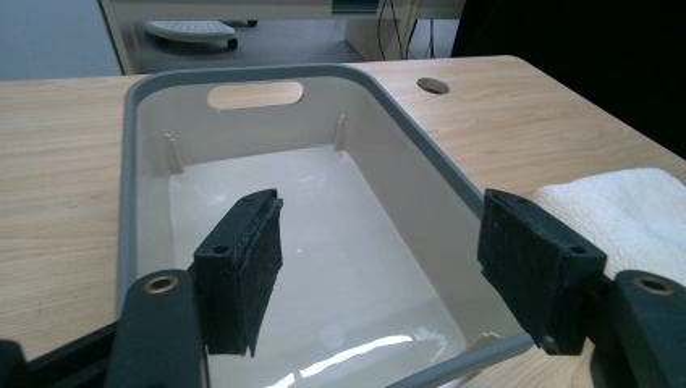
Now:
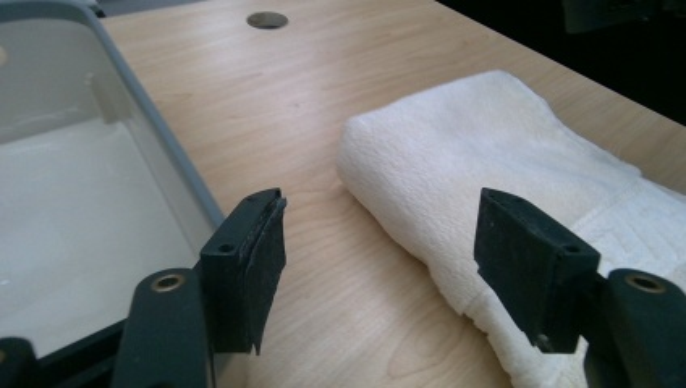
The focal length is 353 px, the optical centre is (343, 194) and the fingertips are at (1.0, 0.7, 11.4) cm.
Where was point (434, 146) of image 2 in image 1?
[620, 221]
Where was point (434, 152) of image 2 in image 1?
[621, 226]
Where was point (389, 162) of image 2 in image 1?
[583, 227]
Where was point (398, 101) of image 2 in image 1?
[581, 179]
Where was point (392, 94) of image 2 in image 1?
[544, 167]
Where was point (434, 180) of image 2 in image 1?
[624, 247]
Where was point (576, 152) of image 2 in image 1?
out of view
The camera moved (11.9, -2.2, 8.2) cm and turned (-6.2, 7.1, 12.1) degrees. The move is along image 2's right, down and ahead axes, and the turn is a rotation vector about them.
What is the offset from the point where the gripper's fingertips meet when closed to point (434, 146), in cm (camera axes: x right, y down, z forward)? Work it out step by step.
Match in image 1: (620, 221)
Lens distortion: small
Without the rotation = (620, 221) rotated by (6.2, -7.1, -12.1) degrees = (553, 133)
Disparity in x = 553 - 434 = 119 px
Pixels from centre = 553 - 343 = 210 px
Depth = (focal length · move right - pixels from centre · move ahead) / disparity = (353 · 11.9 - 210 · 8.2) / 119 = (4200.7 - 1722) / 119 = 2478.7 / 119 = 20.8 cm
Right of the camera = (x - centre x) · depth / focal length = (434 - 343) · 20.8 / 353 = 5.4 cm
Down from the camera = (y - centre y) · depth / focal length = (146 - 194) · 20.8 / 353 = -2.8 cm
From the fingertips = (right, down, depth) - fingertips = (5.4, -2.8, 20.8) - (1.0, 0.7, 11.4) = (4.4, -3.5, 9.4) cm
Is that point where the fingertips would close? no
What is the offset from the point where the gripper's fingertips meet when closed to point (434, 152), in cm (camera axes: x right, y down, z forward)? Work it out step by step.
Match in image 1: (621, 226)
Lens distortion: small
Without the rotation = (621, 226) rotated by (6.2, -7.1, -12.1) degrees = (554, 137)
Disparity in x = 554 - 434 = 120 px
Pixels from centre = 554 - 343 = 211 px
Depth = (focal length · move right - pixels from centre · move ahead) / disparity = (353 · 11.9 - 211 · 8.2) / 120 = (4200.7 - 1730.2) / 120 = 2470.5 / 120 = 20.6 cm
Right of the camera = (x - centre x) · depth / focal length = (434 - 343) · 20.6 / 353 = 5.3 cm
Down from the camera = (y - centre y) · depth / focal length = (152 - 194) · 20.6 / 353 = -2.5 cm
From the fingertips = (right, down, depth) - fingertips = (5.3, -2.5, 20.6) - (1.0, 0.7, 11.4) = (4.3, -3.2, 9.2) cm
Is that point where the fingertips would close? no
